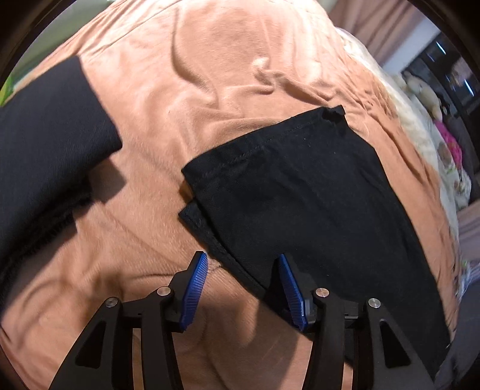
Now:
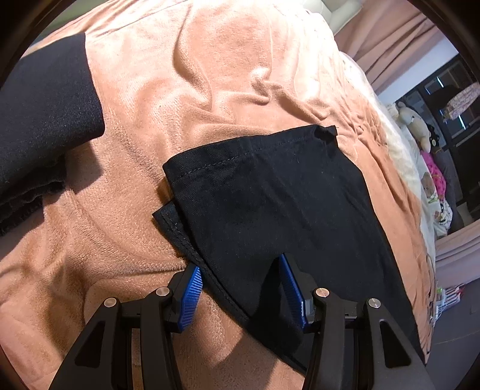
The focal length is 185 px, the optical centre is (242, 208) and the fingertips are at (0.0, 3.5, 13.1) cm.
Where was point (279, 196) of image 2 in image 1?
[293, 182]
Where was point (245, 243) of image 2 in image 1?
[264, 231]
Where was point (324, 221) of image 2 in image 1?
[341, 201]
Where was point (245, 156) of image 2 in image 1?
[256, 150]
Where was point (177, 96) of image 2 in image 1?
[183, 99]
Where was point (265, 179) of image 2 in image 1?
[278, 168]
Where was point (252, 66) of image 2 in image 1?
[251, 58]
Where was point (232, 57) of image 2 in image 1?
[230, 52]
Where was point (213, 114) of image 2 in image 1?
[221, 111]
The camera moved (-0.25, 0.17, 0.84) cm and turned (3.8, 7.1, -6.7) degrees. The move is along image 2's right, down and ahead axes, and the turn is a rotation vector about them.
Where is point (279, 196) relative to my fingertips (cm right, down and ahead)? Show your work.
In image 1: (293, 182)
Lens distortion: small
Without the rotation = (293, 182) rotated by (-3.8, -7.1, 6.7) degrees = (271, 200)
Shift in x = 271 − 279 = -8 px, too small to triangulate
Depth ≈ 14.2 cm
Right of the camera = (x − centre x) × depth ÷ focal length = (279 − 242) × 14.2 ÷ 185 = 2.8 cm
Down from the camera = (y − centre y) × depth ÷ focal length = (196 − 208) × 14.2 ÷ 185 = -0.9 cm
Offset = (right, down, depth) − fingertips = (2.8, -0.9, 14.2) − (0.0, 3.5, 13.1) = (2.8, -4.4, 1.1) cm
Between the fingers? no
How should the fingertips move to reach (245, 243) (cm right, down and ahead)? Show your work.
In image 1: (264, 231)
Lens distortion: small
Without the rotation = (264, 231) rotated by (-3.8, -7.1, 6.7) degrees = (238, 244)
Shift in x = 238 − 245 = -7 px, too small to triangulate
Depth ≈ 11.6 cm
Right of the camera = (x − centre x) × depth ÷ focal length = (245 − 242) × 11.6 ÷ 185 = 0.2 cm
Down from the camera = (y − centre y) × depth ÷ focal length = (243 − 208) × 11.6 ÷ 185 = 2.2 cm
Offset = (right, down, depth) − fingertips = (0.2, 2.2, 11.6) − (0.0, 3.5, 13.1) = (0.2, -1.3, -1.5) cm
Between the fingers? maybe
